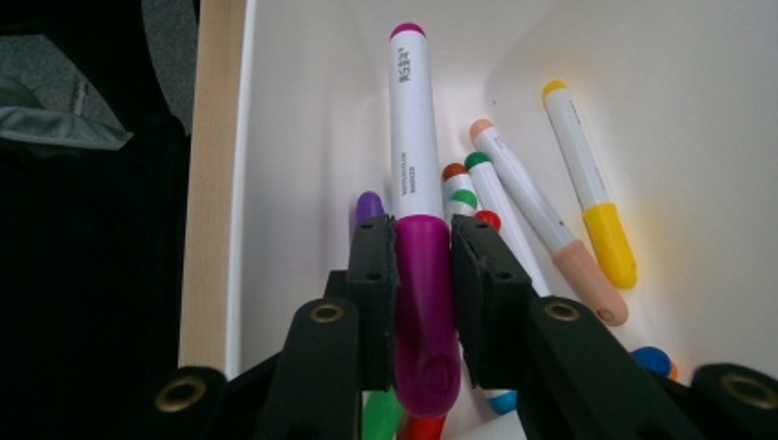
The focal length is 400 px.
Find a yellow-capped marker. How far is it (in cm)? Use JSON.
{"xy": [600, 215], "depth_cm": 21.7}
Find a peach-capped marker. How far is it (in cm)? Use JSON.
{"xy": [571, 257], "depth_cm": 20.6}
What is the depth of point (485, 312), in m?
0.073
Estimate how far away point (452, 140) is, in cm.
24.9
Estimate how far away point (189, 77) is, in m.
1.044
